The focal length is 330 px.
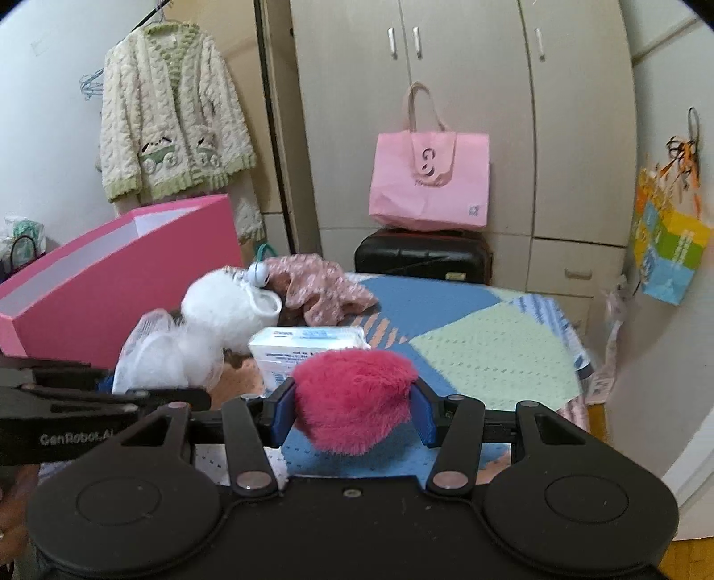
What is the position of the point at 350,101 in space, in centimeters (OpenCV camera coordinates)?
(-0.4, -62.5, 86.4)

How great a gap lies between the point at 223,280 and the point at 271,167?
3.593ft

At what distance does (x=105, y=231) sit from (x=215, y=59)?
93.0cm

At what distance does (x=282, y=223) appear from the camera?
1.30 metres

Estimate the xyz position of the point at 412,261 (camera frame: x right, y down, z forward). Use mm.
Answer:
(153, -120, 824)

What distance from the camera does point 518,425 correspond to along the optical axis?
0.08 m

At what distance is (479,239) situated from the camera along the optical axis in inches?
33.55

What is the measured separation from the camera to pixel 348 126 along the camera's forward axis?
2.975 ft

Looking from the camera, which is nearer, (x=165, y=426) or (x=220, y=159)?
(x=165, y=426)

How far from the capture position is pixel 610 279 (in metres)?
0.84

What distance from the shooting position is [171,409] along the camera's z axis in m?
0.09

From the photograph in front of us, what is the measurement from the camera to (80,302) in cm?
19.0

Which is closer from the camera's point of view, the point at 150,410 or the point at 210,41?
the point at 150,410

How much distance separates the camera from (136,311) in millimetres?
249

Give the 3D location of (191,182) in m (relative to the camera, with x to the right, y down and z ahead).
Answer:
(-0.514, -0.408, 0.928)

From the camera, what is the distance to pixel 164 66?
0.73 metres

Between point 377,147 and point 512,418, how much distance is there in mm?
911

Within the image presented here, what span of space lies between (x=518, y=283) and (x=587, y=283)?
0.816 feet

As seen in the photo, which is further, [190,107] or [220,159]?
[220,159]

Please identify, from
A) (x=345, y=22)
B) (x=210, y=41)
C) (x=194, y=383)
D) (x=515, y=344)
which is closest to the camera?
(x=194, y=383)

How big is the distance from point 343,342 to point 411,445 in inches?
2.82

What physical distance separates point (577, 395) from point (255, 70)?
1.34m

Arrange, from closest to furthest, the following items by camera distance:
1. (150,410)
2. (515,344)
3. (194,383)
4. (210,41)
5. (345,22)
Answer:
(150,410) < (194,383) < (515,344) < (345,22) < (210,41)
